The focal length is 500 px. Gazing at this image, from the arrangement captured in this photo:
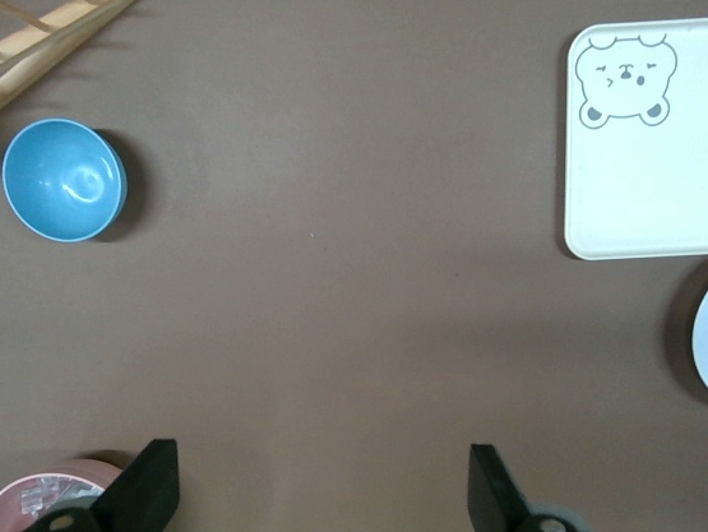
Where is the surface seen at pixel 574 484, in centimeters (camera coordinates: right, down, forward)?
(29.5, 29.2, 64.5)

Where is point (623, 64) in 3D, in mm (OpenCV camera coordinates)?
(310, -232, 573)

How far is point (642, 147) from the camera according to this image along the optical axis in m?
0.58

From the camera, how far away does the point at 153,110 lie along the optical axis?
594 mm

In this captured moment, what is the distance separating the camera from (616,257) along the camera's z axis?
59.8 centimetres

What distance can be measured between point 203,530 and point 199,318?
0.30 metres

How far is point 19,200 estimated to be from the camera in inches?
22.33

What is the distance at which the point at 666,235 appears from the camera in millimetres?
597

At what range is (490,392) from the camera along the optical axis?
631 millimetres

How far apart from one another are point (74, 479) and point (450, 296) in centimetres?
50.0

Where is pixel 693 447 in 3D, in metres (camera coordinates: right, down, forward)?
(0.447, 0.238, 0.635)

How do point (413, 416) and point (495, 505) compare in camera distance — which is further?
point (413, 416)

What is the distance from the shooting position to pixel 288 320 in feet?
2.05

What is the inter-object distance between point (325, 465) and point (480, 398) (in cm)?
22.2

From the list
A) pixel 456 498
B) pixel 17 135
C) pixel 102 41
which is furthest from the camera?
pixel 456 498

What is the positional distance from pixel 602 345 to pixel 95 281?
64.8 centimetres

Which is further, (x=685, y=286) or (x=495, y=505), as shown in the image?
(x=685, y=286)

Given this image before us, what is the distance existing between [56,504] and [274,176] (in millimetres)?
507

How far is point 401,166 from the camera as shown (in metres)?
0.60

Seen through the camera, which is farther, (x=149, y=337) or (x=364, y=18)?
(x=149, y=337)

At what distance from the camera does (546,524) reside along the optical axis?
0.11 meters

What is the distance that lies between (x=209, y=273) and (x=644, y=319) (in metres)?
0.55

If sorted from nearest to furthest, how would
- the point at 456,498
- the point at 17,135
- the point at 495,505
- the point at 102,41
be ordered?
the point at 495,505, the point at 17,135, the point at 102,41, the point at 456,498
